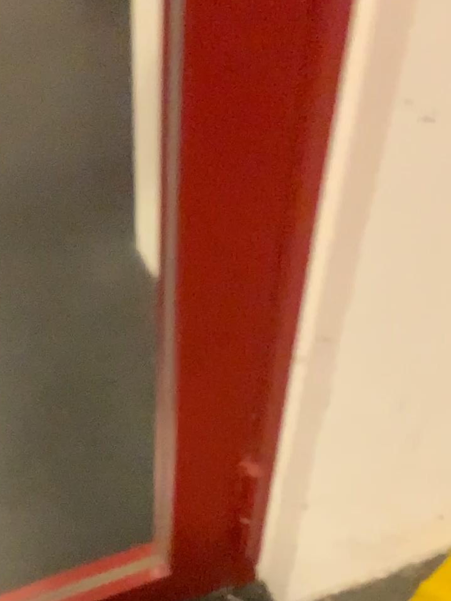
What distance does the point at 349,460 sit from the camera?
1.13 meters

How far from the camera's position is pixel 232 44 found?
748 mm

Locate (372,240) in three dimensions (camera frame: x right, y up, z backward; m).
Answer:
(0.13, 0.05, -0.88)

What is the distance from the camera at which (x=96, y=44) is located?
91.7 inches

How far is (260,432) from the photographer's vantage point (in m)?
1.12

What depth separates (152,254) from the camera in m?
1.42

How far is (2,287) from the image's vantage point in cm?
176

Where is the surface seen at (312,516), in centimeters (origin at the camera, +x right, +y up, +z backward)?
(11, -26, -121)

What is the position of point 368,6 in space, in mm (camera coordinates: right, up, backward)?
(103, 213, -767)

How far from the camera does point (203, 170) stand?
82 cm

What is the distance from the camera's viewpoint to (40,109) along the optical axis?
2.15 m

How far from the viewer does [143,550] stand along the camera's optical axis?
50.4 inches
